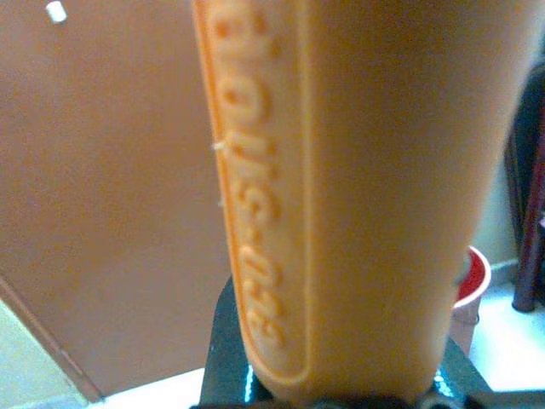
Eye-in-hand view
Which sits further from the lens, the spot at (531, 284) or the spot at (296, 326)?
spot at (531, 284)
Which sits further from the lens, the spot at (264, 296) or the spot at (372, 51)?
spot at (264, 296)
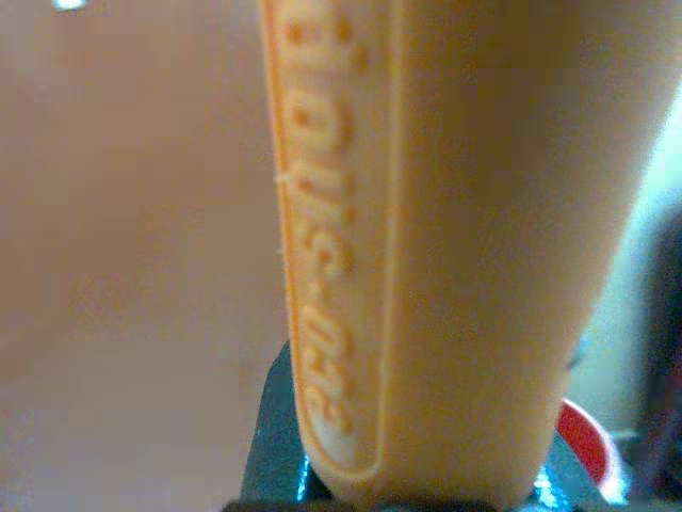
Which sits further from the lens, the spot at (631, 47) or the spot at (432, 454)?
spot at (432, 454)
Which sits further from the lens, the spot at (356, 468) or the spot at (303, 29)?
spot at (356, 468)
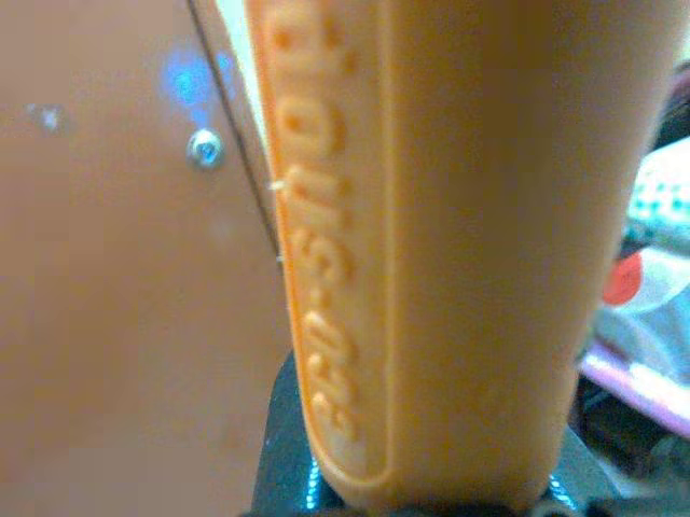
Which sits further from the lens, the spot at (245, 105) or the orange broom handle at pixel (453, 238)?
spot at (245, 105)
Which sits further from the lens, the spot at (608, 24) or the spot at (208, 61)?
spot at (208, 61)
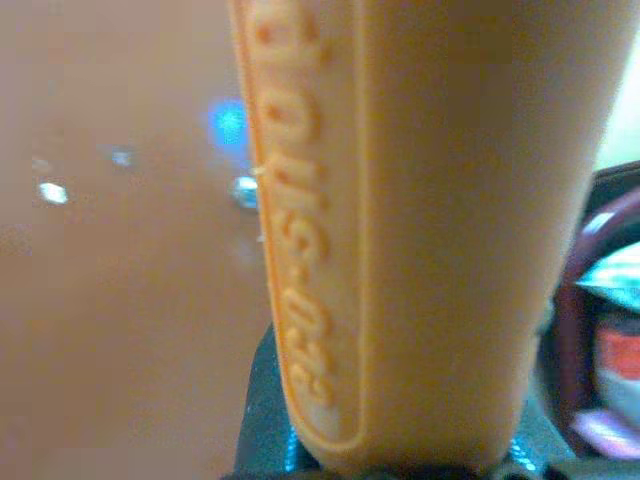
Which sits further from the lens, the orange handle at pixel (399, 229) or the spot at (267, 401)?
spot at (267, 401)
